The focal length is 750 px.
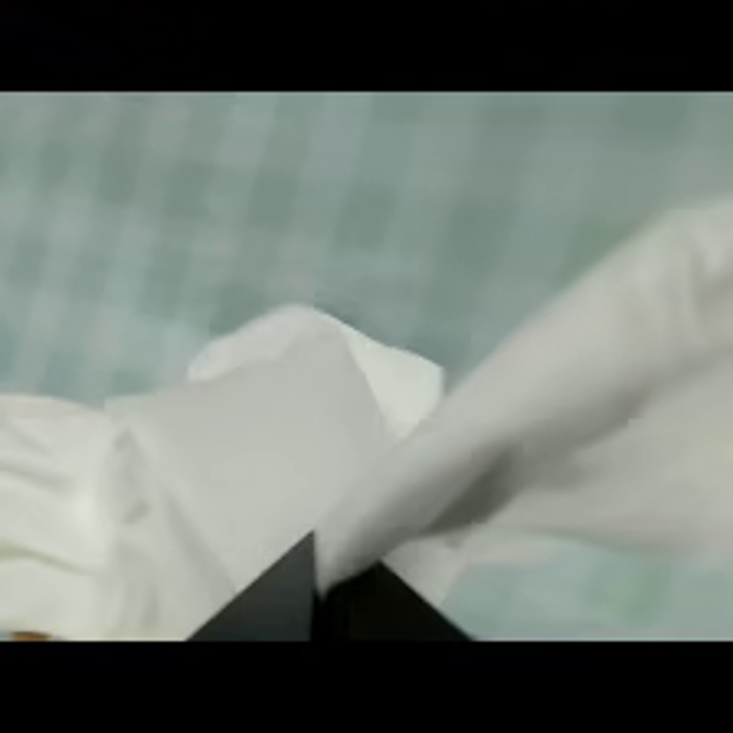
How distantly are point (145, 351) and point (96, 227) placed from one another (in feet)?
0.38

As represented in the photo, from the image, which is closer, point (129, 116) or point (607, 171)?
point (607, 171)

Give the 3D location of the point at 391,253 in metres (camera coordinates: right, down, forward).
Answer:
(0.046, -0.097, 0.471)

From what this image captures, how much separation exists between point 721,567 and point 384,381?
0.21 m

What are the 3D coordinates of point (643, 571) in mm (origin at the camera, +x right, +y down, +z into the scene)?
(172, 87, 398)

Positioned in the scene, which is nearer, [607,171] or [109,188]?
[607,171]

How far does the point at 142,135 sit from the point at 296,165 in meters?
0.15

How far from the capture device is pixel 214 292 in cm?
53.9

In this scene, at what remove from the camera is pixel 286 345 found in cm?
50.5

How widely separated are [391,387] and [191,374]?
156 millimetres

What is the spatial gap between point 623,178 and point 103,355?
0.39 meters

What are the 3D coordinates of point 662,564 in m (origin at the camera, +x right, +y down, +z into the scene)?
(0.180, 0.082, 0.393)

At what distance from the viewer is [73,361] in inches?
24.05

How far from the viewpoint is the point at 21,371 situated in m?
0.64

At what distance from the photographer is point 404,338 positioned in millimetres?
470

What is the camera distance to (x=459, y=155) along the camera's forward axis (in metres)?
0.45

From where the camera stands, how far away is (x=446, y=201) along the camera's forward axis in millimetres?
451

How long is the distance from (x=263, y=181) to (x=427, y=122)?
0.12 m

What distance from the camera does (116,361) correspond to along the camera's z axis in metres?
0.59

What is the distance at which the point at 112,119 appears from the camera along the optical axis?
59.4cm
